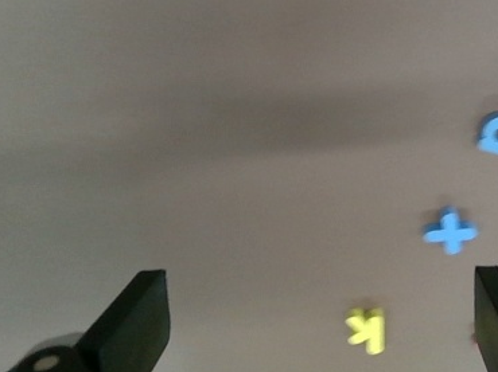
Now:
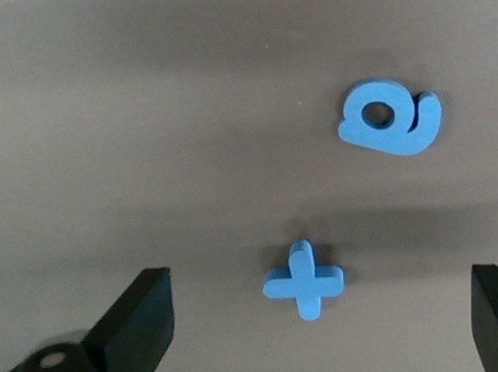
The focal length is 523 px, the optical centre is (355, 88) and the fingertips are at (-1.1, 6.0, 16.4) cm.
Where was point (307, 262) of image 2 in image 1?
[453, 220]
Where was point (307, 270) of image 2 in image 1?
[453, 224]
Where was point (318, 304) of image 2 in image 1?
[458, 244]
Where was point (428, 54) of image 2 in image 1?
out of view
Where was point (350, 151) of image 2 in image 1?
[484, 155]
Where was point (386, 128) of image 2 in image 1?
out of view
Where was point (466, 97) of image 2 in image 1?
out of view
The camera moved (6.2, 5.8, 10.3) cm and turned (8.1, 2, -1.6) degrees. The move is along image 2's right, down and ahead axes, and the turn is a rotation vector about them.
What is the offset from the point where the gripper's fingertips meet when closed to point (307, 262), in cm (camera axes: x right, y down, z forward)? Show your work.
Match in image 1: (453, 220)
Lens distortion: small
Without the rotation = (453, 220) rotated by (-8.1, -2, 1.6) degrees = (433, 304)
Disparity in x = 433 - 307 = 126 px
Pixels from centre = 433 - 355 = 78 px
Depth = (focal length · move right - pixels from centre · move ahead) / disparity = (523 · 6.2 - 78 · 10.3) / 126 = (3242.6 - 803.4) / 126 = 2439.2 / 126 = 19.4 cm
Right of the camera = (x - centre x) · depth / focal length = (307 - 355) · 19.4 / 523 = -1.8 cm
Down from the camera = (y - centre y) · depth / focal length = (262 - 88) · 19.4 / 523 = 6.5 cm
From the fingertips = (right, down, depth) - fingertips = (-1.8, 6.5, 19.4) - (-1.1, 6.0, 16.4) = (-0.7, 0.5, 3.0) cm
Between the fingers? no
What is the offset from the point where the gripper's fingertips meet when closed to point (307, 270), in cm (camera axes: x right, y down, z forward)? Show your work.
Match in image 1: (453, 224)
Lens distortion: small
Without the rotation = (453, 224) rotated by (-8.1, -2, 1.6) degrees = (433, 308)
Disparity in x = 433 - 307 = 126 px
Pixels from centre = 433 - 355 = 78 px
Depth = (focal length · move right - pixels from centre · move ahead) / disparity = (523 · 6.2 - 78 · 10.3) / 126 = (3242.6 - 803.4) / 126 = 2439.2 / 126 = 19.4 cm
Right of the camera = (x - centre x) · depth / focal length = (307 - 355) · 19.4 / 523 = -1.8 cm
Down from the camera = (y - centre y) · depth / focal length = (270 - 88) · 19.4 / 523 = 6.8 cm
From the fingertips = (right, down, depth) - fingertips = (-1.8, 6.8, 19.4) - (-1.1, 6.0, 16.4) = (-0.7, 0.8, 3.0) cm
Between the fingers? no
